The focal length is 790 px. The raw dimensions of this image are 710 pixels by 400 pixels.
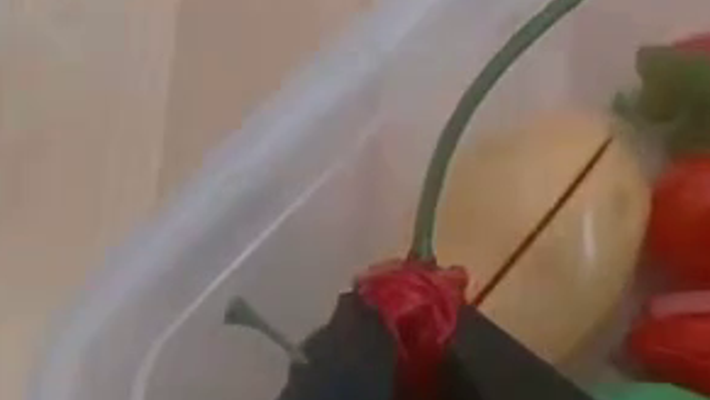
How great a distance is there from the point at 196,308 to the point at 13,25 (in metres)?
0.093

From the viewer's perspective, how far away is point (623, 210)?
0.133m

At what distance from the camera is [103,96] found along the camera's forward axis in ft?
0.637

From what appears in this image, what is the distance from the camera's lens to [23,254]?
0.606 ft

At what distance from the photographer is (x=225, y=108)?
0.190 metres

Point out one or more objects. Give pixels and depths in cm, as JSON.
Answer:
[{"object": "red pepper", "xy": [411, 303], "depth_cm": 9.4}]

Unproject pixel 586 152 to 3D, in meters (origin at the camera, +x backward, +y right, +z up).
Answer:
(-0.136, 0.039, 0.008)

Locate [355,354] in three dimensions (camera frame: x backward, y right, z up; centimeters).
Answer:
(-8.3, 0.0, -1.6)

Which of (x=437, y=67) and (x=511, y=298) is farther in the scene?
(x=437, y=67)

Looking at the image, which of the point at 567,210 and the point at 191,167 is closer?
the point at 567,210

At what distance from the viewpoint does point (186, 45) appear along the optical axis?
196 millimetres

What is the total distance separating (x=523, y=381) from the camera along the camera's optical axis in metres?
0.077

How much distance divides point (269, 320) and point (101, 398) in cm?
4.1

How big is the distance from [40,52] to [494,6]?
0.115m

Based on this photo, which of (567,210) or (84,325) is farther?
(84,325)

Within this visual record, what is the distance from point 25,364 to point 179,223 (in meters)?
0.048

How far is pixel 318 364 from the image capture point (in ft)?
0.263

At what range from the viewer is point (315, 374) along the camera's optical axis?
3.07 inches
